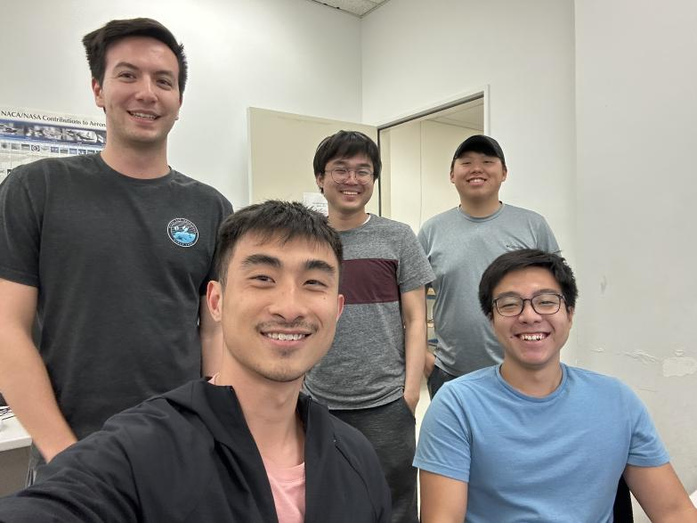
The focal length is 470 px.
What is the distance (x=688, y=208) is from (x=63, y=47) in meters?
3.52

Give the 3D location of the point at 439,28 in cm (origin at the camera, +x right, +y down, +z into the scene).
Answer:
(67, -171, 346)

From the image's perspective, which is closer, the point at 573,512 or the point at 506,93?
the point at 573,512

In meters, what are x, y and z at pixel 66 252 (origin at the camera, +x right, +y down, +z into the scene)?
(-0.63, -0.02, 1.05)

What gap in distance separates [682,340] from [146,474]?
216cm

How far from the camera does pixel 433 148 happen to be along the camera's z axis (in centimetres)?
528

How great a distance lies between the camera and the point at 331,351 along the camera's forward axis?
5.62 ft

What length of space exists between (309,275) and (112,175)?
59 cm

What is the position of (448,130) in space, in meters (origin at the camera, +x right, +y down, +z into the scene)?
(1.15, -1.51, 5.43)

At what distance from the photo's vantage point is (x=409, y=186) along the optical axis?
5.00m

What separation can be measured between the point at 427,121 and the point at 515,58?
2186 mm

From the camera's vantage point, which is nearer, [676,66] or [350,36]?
[676,66]

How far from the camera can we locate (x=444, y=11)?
342 cm

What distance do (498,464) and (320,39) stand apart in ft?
12.2

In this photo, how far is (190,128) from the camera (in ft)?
11.1

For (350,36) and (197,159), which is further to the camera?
(350,36)

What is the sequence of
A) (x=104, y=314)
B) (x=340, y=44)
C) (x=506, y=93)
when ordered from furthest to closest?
1. (x=340, y=44)
2. (x=506, y=93)
3. (x=104, y=314)

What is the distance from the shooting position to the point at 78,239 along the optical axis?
1.06 meters

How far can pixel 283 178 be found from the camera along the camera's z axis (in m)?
3.61

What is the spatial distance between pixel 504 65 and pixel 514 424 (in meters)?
2.55

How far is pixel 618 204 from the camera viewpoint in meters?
2.19

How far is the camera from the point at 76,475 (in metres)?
0.64

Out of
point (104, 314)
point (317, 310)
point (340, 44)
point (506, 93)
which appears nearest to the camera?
point (317, 310)
